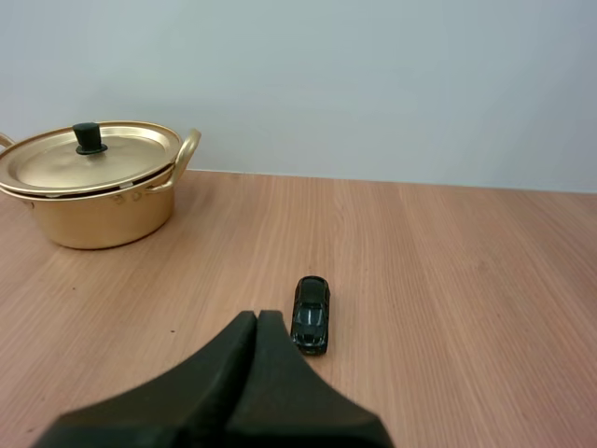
Operator: In this picture, how far from the camera is the car at pixel x=310, y=315, in cm? Round it.
Robot: Somewhere near 26 centimetres.
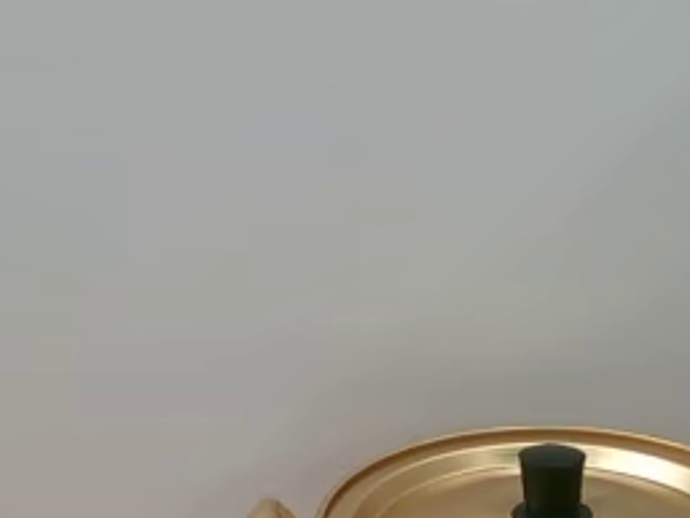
Operator: In this picture, how far from the camera is the point at x=293, y=320, in cm? Round it.
Robot: Somewhere near 47 centimetres.
